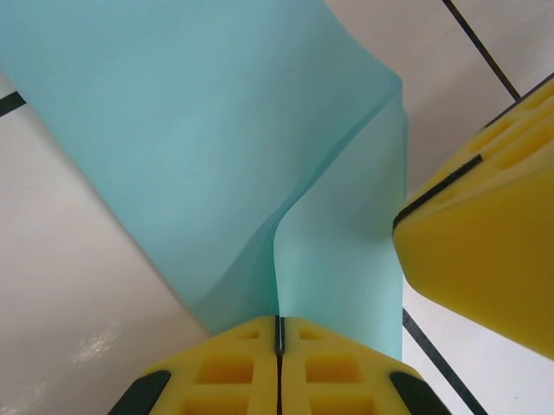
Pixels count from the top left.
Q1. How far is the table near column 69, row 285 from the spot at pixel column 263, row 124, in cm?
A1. Roughly 6.9 cm in a straight line.

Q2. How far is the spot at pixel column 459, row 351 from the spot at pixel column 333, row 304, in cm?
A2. Roughly 5.0 cm in a straight line.

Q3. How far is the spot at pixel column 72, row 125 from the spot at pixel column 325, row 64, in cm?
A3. Roughly 8.0 cm in a straight line.

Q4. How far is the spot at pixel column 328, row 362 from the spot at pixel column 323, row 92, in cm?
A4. Roughly 8.3 cm in a straight line.

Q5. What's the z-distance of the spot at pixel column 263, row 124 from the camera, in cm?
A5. The spot at pixel column 263, row 124 sits about 10.6 cm away.

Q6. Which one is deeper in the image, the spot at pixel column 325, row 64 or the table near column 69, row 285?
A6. The spot at pixel column 325, row 64 is the farther one.

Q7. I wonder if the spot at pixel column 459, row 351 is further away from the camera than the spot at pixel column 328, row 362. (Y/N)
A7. Y

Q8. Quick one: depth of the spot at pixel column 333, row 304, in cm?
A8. Its depth is about 10.2 cm.

